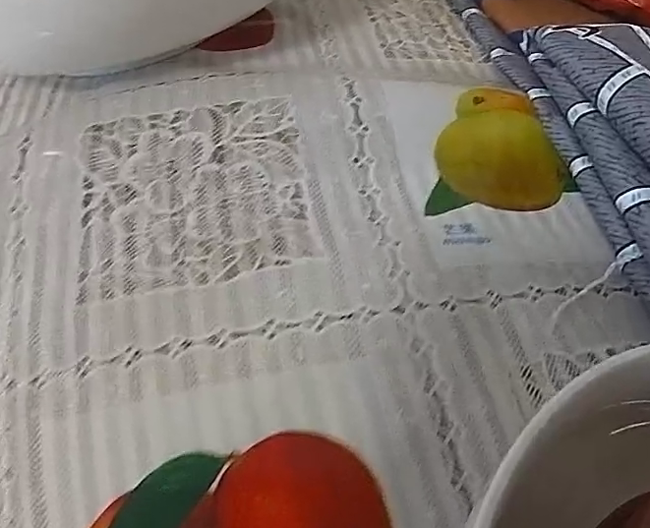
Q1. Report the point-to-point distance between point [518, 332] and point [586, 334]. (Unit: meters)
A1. About 0.023 meters, straight-line.

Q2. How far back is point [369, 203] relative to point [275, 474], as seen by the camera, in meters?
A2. By about 0.059 meters.

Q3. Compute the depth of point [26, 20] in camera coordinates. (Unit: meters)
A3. Looks like 0.190 meters.

